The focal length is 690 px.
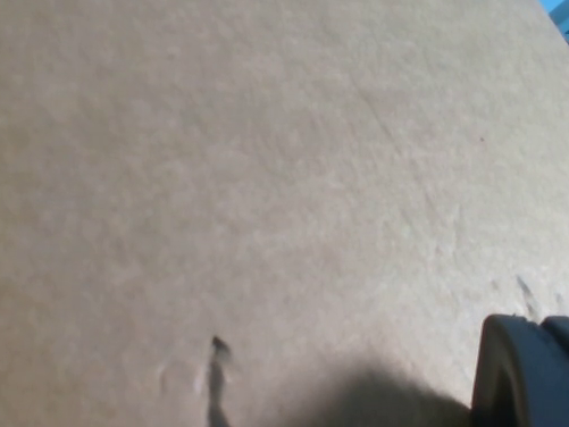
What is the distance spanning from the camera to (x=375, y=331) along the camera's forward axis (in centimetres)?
12.6

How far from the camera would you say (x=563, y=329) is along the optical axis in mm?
107

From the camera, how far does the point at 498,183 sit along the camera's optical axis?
0.18 m

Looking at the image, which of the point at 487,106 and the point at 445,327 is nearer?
the point at 445,327

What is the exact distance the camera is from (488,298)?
151mm

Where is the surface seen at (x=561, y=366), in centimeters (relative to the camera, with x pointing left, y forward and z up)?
(-3.9, 9.9, -2.2)

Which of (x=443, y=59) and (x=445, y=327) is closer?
(x=445, y=327)

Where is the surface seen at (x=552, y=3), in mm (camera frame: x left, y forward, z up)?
(-412, 1084, 322)

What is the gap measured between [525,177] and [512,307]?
0.05 m

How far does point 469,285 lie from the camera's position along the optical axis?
150mm

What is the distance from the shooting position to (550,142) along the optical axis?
21.4 centimetres

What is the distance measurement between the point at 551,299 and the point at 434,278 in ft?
0.13

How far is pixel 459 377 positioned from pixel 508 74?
126 millimetres

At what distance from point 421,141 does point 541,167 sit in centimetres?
5.1

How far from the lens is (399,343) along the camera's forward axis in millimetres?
128

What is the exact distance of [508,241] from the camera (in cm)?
16.9

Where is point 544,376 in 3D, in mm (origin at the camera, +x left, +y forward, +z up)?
(-36, 96, -22)

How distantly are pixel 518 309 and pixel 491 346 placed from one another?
0.05 m

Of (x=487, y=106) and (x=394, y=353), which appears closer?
(x=394, y=353)

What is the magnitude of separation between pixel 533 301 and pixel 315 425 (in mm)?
77

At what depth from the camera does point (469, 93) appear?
19.8 cm
